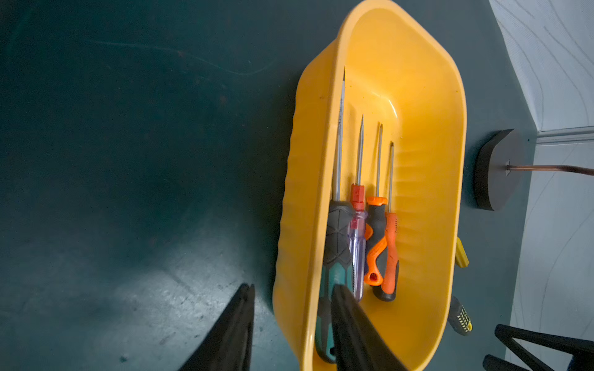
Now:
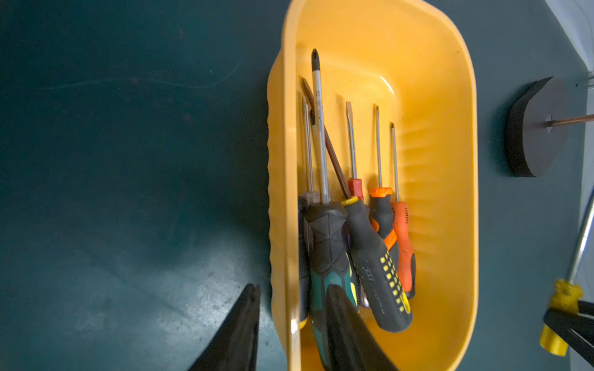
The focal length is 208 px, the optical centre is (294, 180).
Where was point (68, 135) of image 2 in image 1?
[107, 92]
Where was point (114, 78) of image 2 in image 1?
[161, 47]
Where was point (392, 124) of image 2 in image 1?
[391, 143]
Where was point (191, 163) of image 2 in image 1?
[219, 143]
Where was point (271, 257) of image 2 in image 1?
[281, 243]
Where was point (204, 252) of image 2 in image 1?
[218, 231]
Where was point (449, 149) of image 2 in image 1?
[439, 171]
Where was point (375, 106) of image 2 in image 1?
[380, 124]
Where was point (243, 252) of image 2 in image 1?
[252, 236]
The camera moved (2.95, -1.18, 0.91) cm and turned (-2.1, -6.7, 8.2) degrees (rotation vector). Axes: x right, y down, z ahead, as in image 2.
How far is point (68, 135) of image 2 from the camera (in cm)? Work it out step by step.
In image 1: (107, 92)
Lens distortion: small
Without the rotation = (107, 92) rotated by (2.1, 6.7, -8.2) degrees = (135, 115)
Parallax in x = 135 - 68 = 67 px
Pixels from centre = 135 - 294 = -159 px
Depth = (focal length * move right - pixels from centre * move ahead) / parallax = (208 * 2.95 - (-159) * 0.91) / 67 = (613.6 - (-144.69)) / 67 = 758.29 / 67 = 11.3 cm
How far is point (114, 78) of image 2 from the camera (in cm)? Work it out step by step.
In image 1: (161, 47)
Lens distortion: small, but non-square pixels can throw off triangulation
Depth by eye ≈ 11.8 cm
